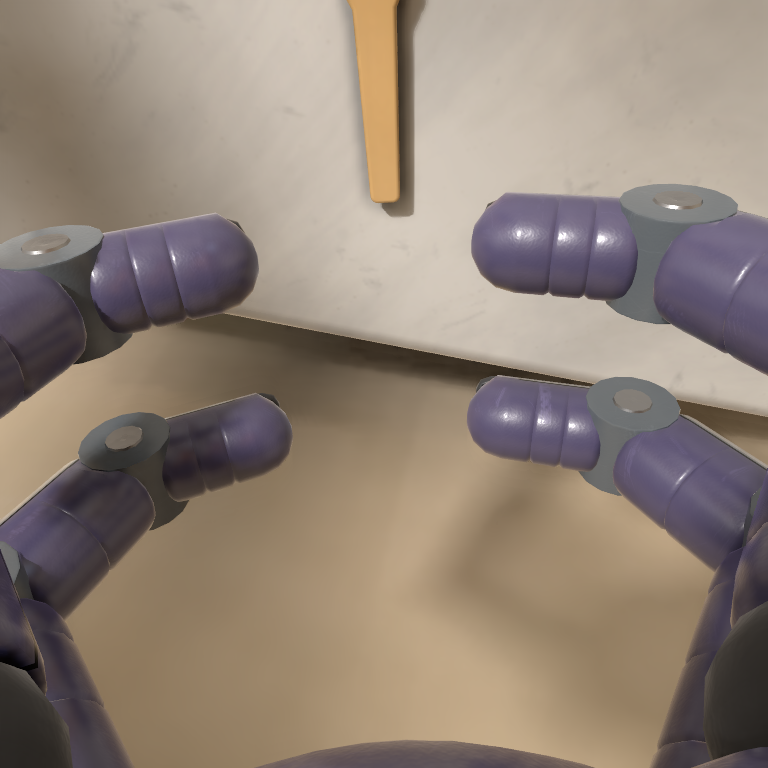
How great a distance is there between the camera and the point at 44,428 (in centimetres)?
35.8

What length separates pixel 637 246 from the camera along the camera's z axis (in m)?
0.106

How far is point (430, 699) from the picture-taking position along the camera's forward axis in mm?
277

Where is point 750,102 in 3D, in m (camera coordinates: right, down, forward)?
(0.164, -0.126, 0.276)

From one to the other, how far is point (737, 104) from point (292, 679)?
0.325 m

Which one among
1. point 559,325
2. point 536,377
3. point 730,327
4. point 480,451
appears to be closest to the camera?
point 730,327

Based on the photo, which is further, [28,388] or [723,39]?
[723,39]

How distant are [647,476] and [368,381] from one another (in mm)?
346

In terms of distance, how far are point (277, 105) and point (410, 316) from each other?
0.127 meters

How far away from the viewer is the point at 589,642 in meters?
0.319

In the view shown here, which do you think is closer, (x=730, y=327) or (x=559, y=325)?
(x=730, y=327)

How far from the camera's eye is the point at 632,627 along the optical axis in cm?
33.3

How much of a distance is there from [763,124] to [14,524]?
328 mm

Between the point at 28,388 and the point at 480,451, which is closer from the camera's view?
the point at 28,388

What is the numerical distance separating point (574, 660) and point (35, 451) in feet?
1.013

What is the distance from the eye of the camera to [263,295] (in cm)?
33.8

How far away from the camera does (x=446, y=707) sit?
0.906 feet

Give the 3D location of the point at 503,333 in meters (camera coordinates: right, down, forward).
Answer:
(0.068, -0.029, 0.349)

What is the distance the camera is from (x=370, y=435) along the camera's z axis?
1.356 feet

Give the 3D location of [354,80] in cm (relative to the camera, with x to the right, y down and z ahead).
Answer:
(-1.3, -13.5, 27.4)

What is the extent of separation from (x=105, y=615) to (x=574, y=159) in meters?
0.302

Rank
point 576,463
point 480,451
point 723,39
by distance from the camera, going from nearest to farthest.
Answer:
point 576,463 < point 723,39 < point 480,451

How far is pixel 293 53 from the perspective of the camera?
26.8 centimetres
